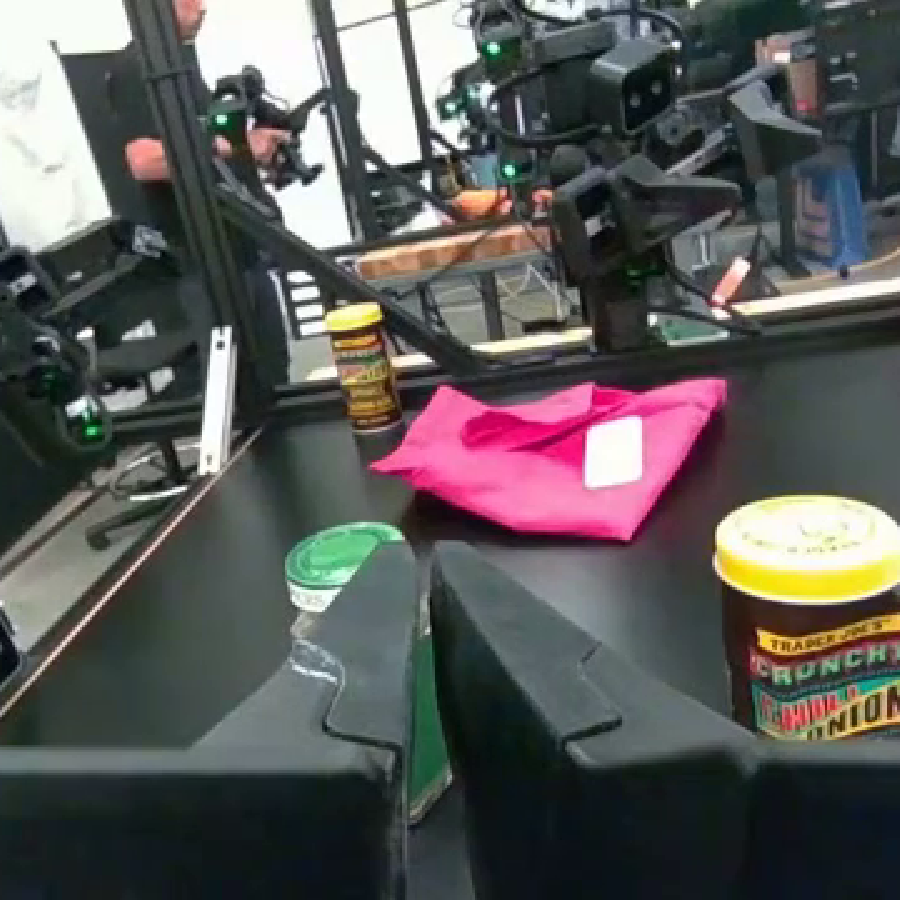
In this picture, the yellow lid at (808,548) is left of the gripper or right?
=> right
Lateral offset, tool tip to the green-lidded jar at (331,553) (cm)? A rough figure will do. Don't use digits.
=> left two centimetres
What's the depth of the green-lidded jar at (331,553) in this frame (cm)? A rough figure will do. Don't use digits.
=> twenty-nine centimetres
